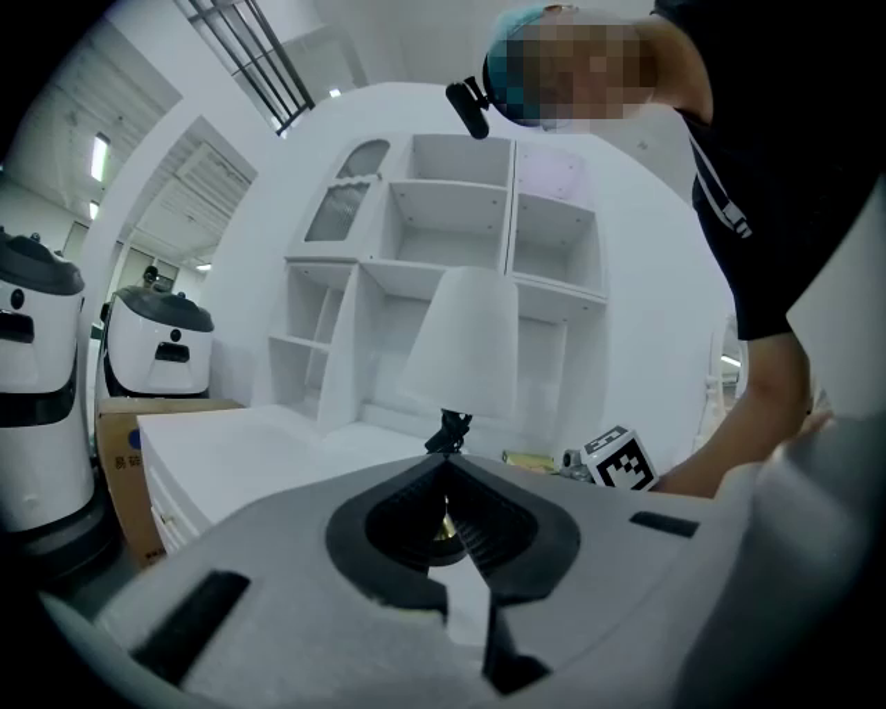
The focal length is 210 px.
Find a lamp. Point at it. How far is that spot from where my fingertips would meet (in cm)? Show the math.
Where the fingertips would meet: at (457, 447), depth: about 11.0 cm
Lamp: at (464, 348), depth: about 21.4 cm
Forward = object depth - fingertip depth = 21.4 - 11.0 = 10.4 cm
Right of the fingertips: about 1.3 cm
Down from the fingertips: about -5.7 cm
Straight-line distance = sqrt(forward^2 + right^2 + down^2) = sqrt(10.4^2 + 1.3^2 + (-5.7)^2) = 11.9 cm
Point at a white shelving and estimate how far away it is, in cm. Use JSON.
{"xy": [443, 208], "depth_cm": 65.2}
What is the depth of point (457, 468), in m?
0.087
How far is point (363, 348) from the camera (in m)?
0.664
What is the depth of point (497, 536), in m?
0.061
